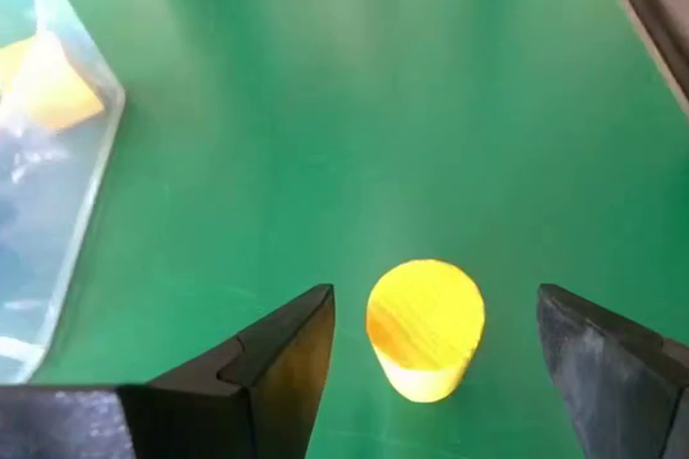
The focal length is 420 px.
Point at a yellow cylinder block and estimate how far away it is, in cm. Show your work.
Pixel: (425, 328)
Edge pixels: (366, 330), (482, 330)
Apparent size = 482 - 366 = 116 px
Real size ≈ 2.7 cm
Distance = focal length * real size / apparent size = 420 * 2.7 / 116 = 9.8 cm
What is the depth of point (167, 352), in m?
0.157
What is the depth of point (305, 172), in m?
0.196
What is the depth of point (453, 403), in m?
0.145
